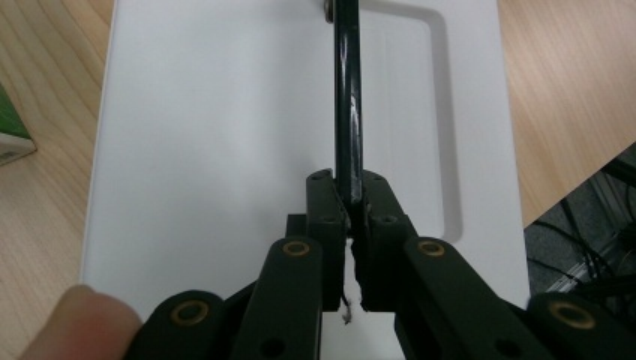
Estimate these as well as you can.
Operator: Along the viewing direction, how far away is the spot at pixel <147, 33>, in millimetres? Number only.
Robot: 177
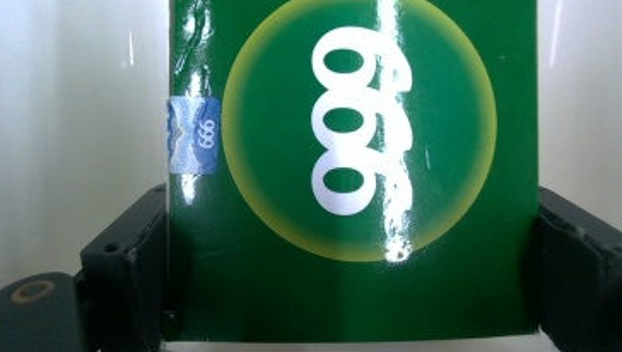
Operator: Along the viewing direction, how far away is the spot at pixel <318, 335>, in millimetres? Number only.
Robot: 78
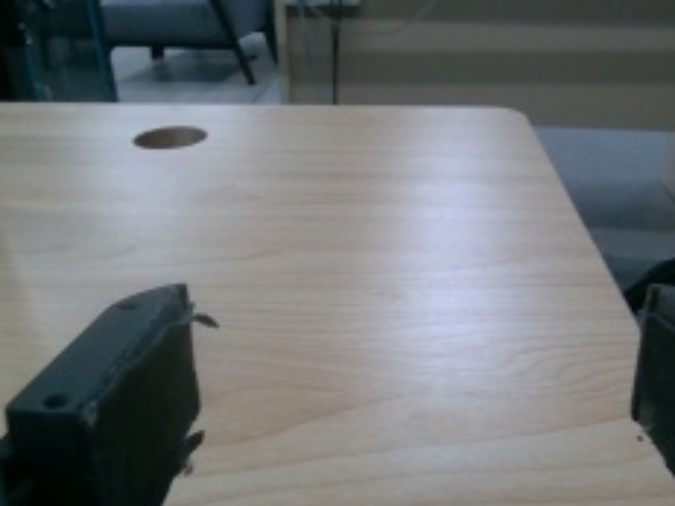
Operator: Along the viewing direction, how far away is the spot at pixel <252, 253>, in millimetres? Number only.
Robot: 293
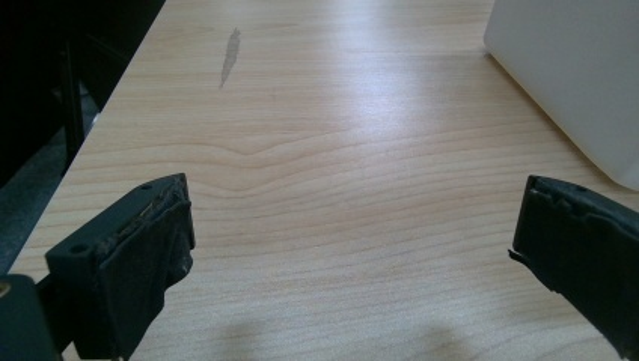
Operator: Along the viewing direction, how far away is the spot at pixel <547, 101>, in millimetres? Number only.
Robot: 192
